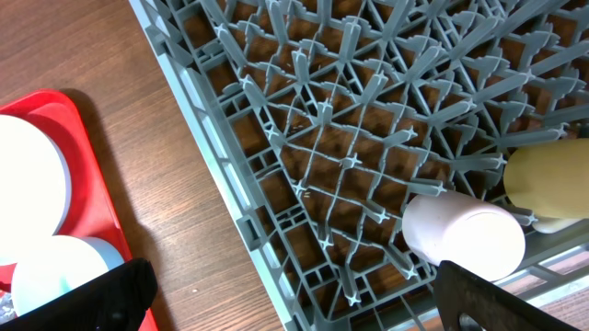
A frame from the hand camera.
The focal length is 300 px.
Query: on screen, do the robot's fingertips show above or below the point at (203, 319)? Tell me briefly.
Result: The robot's fingertips appear above the point at (203, 319) in the picture.
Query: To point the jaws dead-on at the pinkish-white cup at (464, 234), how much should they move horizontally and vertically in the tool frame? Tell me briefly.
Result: It's 0.12 m to the right and 0.06 m down.
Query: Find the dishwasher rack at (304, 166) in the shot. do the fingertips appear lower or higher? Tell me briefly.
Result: In the shot, the fingertips appear lower than the dishwasher rack at (304, 166).
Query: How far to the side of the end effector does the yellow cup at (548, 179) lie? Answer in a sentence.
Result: Measured left/right from the fingertips, the yellow cup at (548, 179) sits 0.21 m to the right.
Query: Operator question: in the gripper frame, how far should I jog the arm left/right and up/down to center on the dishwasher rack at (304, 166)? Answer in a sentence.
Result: Move the gripper 0.01 m to the right and 0.07 m down.
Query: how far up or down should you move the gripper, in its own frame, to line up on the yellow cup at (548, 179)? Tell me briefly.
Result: Move 0.04 m down.
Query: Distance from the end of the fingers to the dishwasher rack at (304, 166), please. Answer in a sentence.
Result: The separation between the fingertips and the dishwasher rack at (304, 166) measures 0.24 m.
